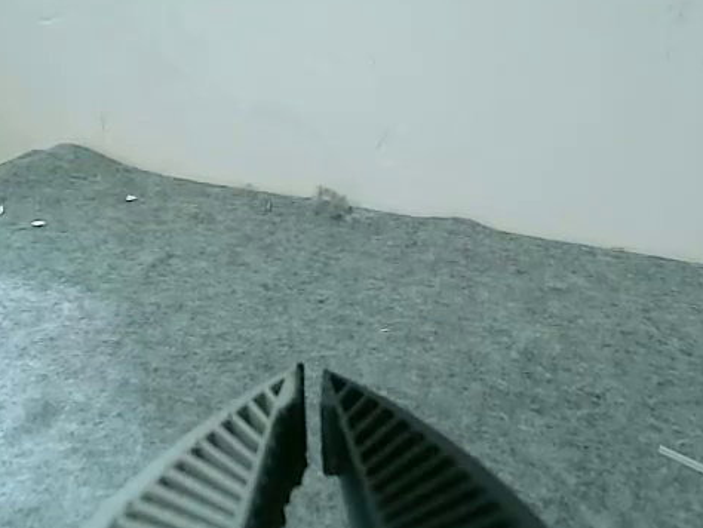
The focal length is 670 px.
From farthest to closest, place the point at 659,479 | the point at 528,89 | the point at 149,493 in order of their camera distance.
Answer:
the point at 528,89, the point at 659,479, the point at 149,493

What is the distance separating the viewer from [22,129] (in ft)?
2.033

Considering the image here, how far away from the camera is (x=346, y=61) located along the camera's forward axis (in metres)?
0.495

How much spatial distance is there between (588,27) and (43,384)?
1.300 ft

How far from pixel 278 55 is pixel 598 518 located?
376 millimetres

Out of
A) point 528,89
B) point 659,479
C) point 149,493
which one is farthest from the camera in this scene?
point 528,89

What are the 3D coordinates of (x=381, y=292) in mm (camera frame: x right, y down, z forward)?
(21, 20, 460)

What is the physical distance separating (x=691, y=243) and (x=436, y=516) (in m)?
0.487

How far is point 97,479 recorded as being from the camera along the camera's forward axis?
33.8 cm

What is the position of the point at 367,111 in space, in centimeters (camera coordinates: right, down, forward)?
(1.2, -11.6, 51.5)

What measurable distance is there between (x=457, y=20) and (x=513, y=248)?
0.549 feet

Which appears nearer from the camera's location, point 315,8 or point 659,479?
point 659,479

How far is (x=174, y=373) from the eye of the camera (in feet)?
1.303

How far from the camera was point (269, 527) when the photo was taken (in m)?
0.093

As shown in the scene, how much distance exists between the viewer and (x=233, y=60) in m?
0.519

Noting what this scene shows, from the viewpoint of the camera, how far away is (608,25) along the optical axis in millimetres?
429

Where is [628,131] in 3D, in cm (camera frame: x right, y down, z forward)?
(19.2, -9.2, 46.7)

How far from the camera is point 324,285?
46.6 cm

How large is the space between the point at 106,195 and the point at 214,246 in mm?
110

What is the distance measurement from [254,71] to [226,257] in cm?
14.8

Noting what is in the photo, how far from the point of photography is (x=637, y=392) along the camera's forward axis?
389 mm

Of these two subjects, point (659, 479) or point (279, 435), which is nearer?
point (279, 435)
